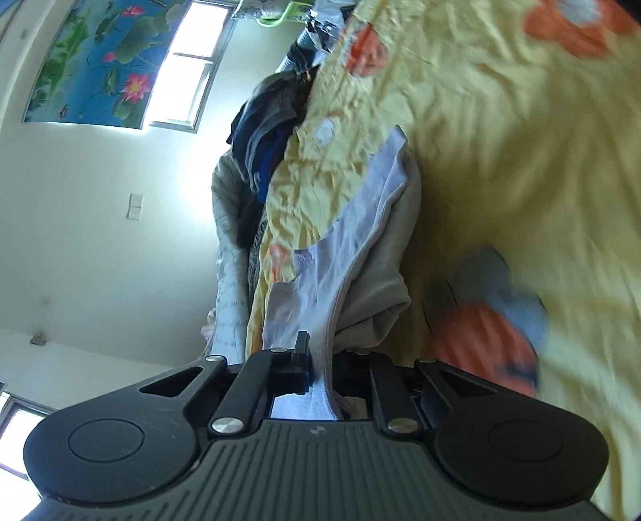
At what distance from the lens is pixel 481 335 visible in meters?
0.152

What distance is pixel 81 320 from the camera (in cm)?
174.6

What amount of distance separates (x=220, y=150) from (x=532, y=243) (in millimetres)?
2028

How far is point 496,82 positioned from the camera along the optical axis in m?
0.144

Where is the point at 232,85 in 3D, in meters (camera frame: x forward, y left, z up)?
(1.732, 0.572, 1.265)

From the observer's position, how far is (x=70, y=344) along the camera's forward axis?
5.714 feet

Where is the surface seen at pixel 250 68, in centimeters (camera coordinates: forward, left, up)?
(172.6, 45.2, 140.3)

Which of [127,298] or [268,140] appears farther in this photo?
[127,298]

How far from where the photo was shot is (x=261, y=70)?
1751 mm

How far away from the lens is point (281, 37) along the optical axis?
1.698m

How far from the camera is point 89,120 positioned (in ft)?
4.687

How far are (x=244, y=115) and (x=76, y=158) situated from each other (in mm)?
1788

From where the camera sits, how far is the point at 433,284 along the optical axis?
19.7cm

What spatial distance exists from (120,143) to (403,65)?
2042 mm

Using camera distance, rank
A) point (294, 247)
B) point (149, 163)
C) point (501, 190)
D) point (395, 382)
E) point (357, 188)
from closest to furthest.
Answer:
1. point (395, 382)
2. point (501, 190)
3. point (357, 188)
4. point (294, 247)
5. point (149, 163)

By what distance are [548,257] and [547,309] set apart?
0.026m

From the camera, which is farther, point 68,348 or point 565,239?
point 68,348
